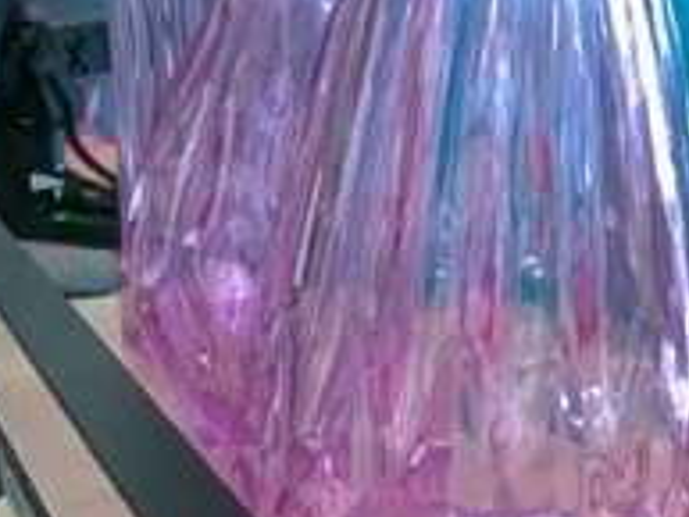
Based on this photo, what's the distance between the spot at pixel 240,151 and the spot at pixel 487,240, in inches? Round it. 3 in
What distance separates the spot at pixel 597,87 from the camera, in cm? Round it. 12 cm
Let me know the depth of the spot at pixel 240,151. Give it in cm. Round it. 19 cm
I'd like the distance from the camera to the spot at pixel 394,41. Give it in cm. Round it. 13 cm
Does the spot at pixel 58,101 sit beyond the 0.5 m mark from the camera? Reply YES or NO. YES
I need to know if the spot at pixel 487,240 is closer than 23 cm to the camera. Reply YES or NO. YES
